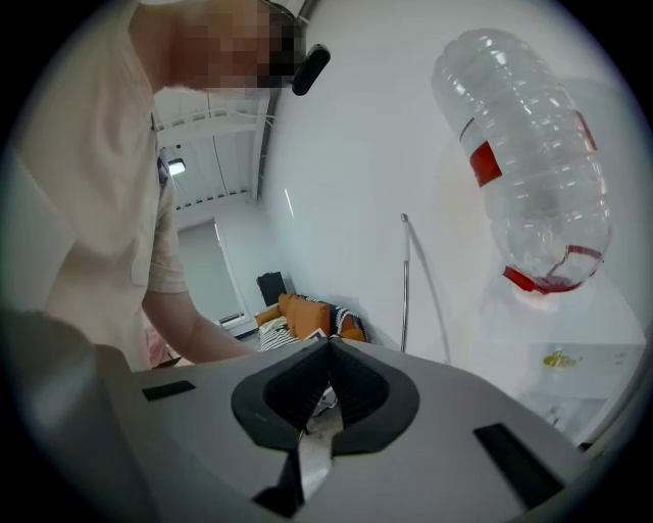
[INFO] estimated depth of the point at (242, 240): 9.5 feet
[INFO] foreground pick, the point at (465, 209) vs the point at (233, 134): the point at (465, 209)
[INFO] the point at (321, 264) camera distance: 4.4 feet
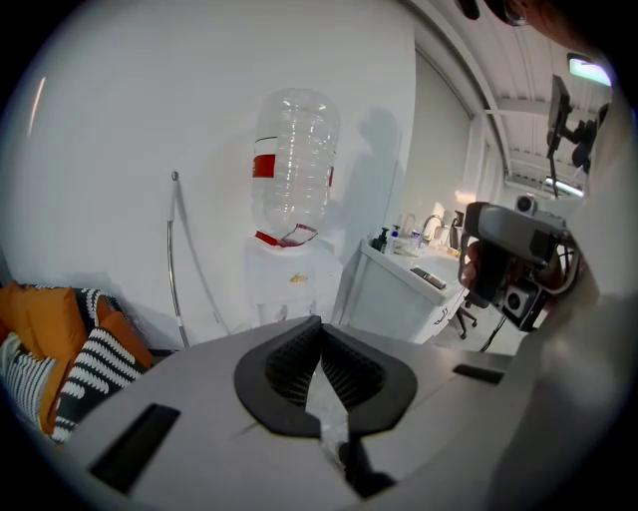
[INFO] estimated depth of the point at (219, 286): 2.0 feet
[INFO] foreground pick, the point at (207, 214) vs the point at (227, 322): the point at (207, 214)
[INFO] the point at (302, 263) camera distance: 1.4 feet
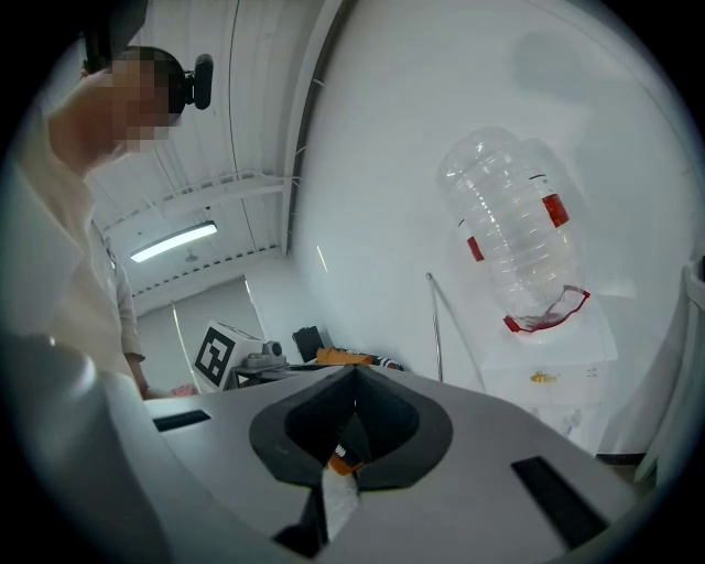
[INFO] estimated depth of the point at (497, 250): 1.0 feet
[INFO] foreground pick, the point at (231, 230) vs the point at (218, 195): the point at (218, 195)
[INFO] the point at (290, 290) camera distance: 10.8 feet
